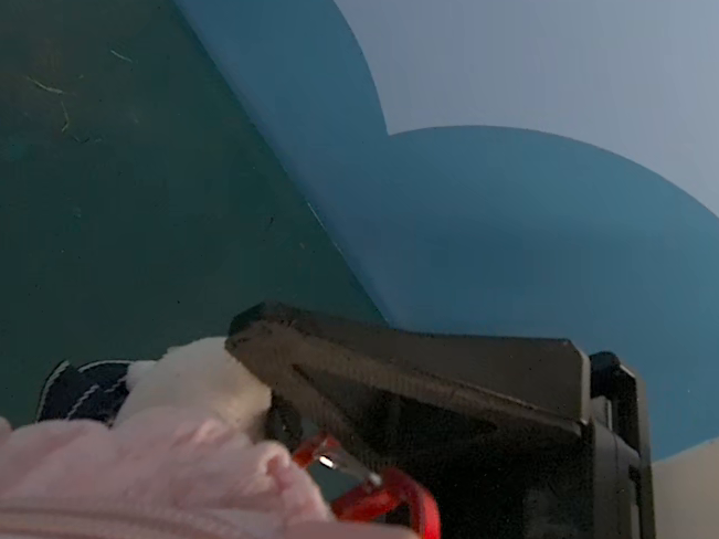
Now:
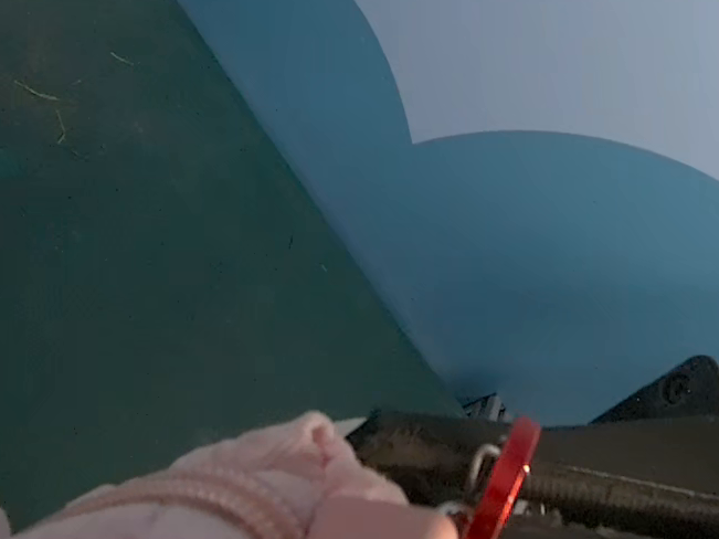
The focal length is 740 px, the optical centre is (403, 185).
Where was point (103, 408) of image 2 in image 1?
[94, 355]
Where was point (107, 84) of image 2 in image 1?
[107, 78]
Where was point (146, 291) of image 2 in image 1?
[135, 258]
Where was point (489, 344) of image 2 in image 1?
[455, 317]
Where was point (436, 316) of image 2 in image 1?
[408, 291]
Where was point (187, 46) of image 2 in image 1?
[180, 43]
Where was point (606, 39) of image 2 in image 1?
[558, 44]
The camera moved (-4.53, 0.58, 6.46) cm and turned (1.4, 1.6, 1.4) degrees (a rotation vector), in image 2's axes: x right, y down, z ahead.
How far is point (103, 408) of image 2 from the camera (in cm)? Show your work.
Match in image 1: (94, 355)
Lens distortion: small, but non-square pixels can throw off triangulation
Estimated depth ≈ 38.4 cm
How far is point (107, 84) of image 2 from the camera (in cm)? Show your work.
Match in image 1: (107, 78)
Lens distortion: small
Corrected for the turn = (107, 78) rotated by (-1.4, -1.6, -1.4) degrees = (81, 103)
Disparity in x = 81 − 107 = -26 px
Pixels from centre = 81 − 403 = -322 px
Depth = (focal length × move right − pixels from centre × move ahead) ÷ disparity = (740 × (-4.53) − (-322) × 6.46) ÷ (-26) = (-3352.2 − (-2080.12)) ÷ (-26) = -1272.08 ÷ (-26) = 48.9 cm
